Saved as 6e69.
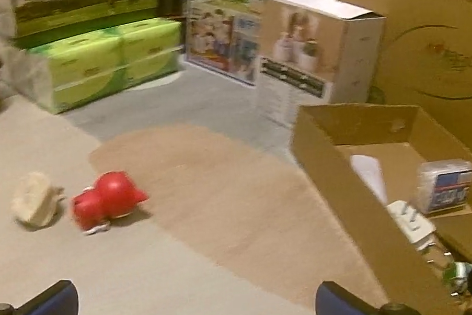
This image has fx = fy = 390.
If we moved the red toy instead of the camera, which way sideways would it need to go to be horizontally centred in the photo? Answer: right
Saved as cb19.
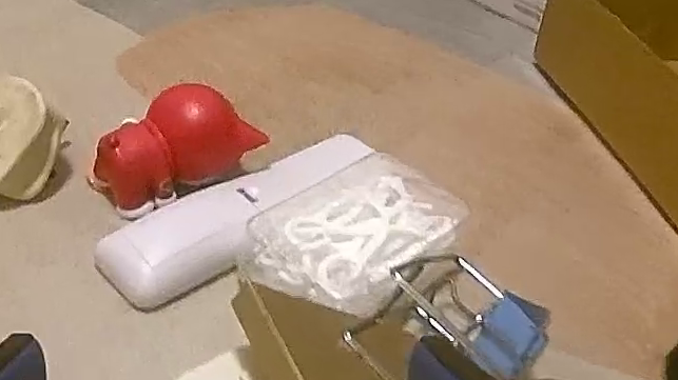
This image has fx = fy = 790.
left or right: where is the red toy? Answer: left
